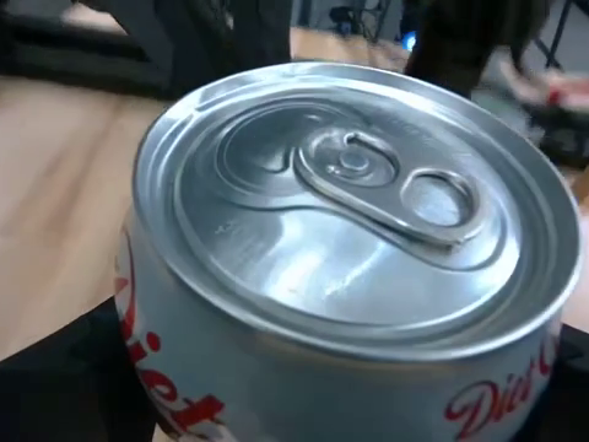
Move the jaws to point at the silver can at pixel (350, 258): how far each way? 0.1 centimeters to the right and 2.9 centimeters up.
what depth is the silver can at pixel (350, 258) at 6.1 centimeters or so.
